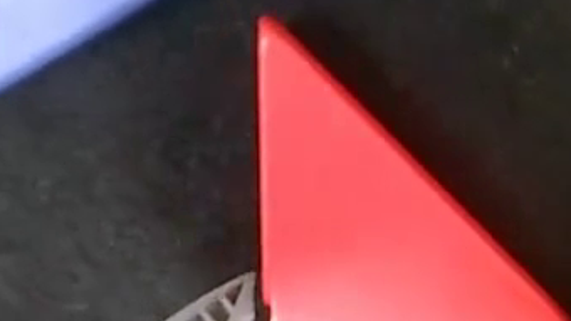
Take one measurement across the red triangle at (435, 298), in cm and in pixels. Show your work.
Actual size ≈ 4.0 cm
Edge pixels: (267, 302), (544, 297)
Size in pixels = √((544 − 267)² + (302 − 297)²) = 277 px
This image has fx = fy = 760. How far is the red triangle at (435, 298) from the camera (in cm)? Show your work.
Distance from the camera = focal length × actual size / size in pixels = 760 × 4.0 / 277 = 11.0 cm
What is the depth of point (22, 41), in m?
0.10
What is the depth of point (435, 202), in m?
0.11
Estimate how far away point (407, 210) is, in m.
0.11
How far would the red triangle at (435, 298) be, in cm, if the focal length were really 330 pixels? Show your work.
Distance from the camera = focal length × actual size / size in pixels = 330 × 4.0 / 277 = 4.8 cm
